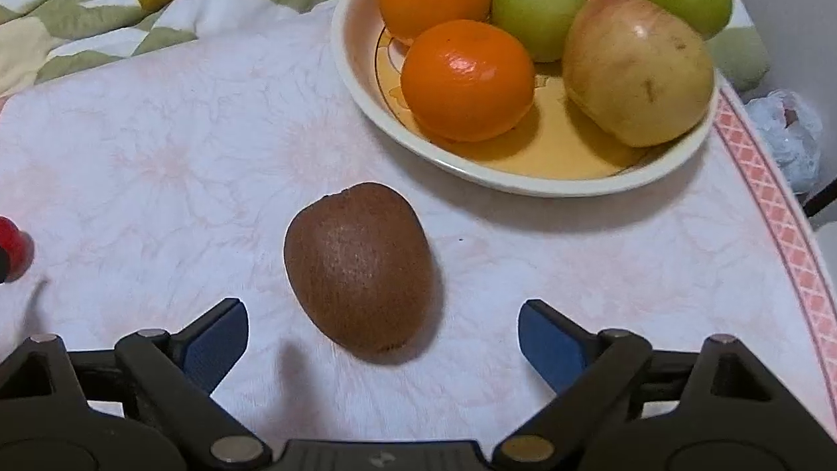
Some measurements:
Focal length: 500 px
(1) Which way should the white plastic bag @ (792, 133) slide to get farther from the centre of the photo, left or right?
Solution: right
(2) To get the white plastic bag @ (792, 133) centred in the shot as soon as possible, should the camera turn left or right?
Solution: right
